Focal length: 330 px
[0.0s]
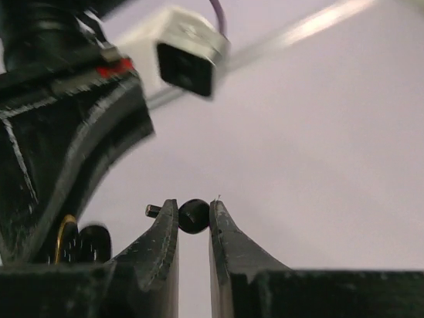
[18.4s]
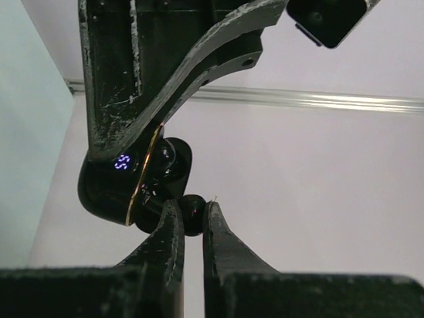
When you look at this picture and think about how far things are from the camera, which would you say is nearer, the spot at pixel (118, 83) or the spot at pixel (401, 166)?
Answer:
spot at pixel (118, 83)
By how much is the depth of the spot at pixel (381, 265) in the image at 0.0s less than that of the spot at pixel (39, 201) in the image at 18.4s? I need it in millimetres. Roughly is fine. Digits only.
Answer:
140
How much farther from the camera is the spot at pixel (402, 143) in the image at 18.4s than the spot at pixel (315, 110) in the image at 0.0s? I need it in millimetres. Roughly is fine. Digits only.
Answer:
117
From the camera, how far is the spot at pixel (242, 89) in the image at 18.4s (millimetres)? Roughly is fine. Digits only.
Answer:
884
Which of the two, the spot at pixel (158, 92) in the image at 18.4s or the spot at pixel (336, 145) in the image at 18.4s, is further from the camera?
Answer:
spot at pixel (336, 145) in the image at 18.4s
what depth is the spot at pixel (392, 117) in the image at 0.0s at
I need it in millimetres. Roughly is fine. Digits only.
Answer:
684
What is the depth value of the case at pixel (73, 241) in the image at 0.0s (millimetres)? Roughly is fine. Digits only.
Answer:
179
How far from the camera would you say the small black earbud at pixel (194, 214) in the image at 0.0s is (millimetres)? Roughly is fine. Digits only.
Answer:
146
